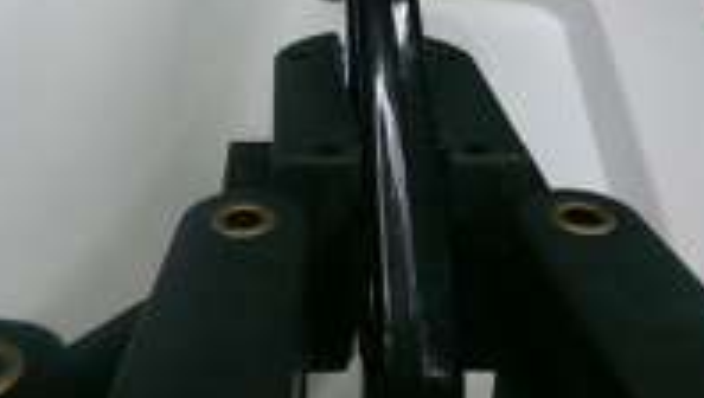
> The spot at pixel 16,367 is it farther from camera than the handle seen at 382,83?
No
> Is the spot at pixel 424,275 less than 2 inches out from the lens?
No
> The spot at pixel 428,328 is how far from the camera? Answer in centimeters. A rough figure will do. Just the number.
8
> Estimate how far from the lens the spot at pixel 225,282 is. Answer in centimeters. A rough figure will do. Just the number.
7
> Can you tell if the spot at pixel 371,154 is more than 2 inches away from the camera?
Yes
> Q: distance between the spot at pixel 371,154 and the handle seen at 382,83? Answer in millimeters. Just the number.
10
